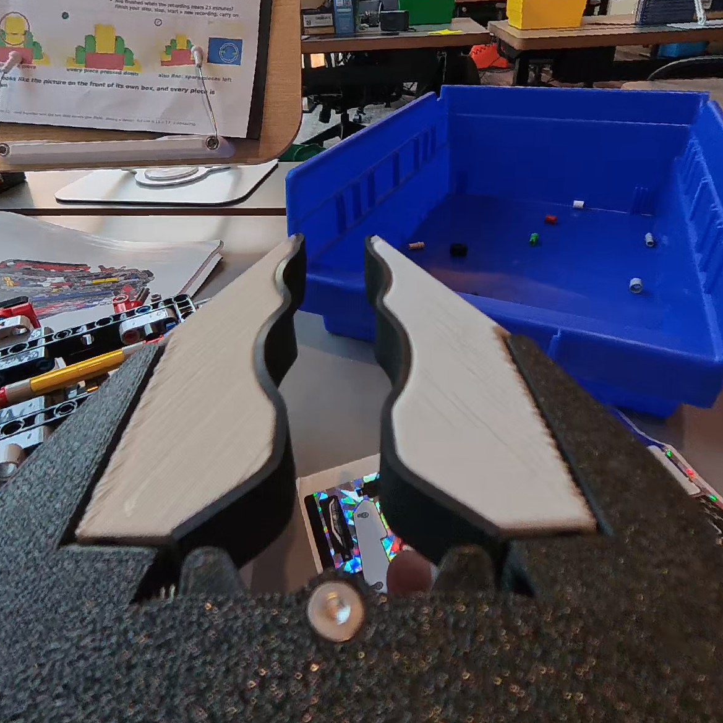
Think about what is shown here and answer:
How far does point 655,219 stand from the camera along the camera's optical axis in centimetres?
42.1

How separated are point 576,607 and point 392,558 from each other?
5.69 inches

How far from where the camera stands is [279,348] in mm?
101

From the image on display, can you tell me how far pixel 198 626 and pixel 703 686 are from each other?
51 millimetres

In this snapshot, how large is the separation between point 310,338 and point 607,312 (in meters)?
0.187

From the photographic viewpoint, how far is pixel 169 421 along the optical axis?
0.079 meters

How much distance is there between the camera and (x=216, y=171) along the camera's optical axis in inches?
22.24

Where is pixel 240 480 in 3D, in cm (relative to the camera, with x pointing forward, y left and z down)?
(7.1, 1.7, 1.5)

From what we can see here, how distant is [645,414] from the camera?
0.253m

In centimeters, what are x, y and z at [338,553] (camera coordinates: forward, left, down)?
(20.1, 0.9, 7.0)

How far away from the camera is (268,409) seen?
81 mm

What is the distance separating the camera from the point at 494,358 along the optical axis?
93mm

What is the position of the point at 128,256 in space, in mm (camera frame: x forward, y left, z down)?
(396, 193, -90)

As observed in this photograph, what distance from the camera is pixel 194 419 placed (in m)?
0.079

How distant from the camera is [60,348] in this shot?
0.648ft
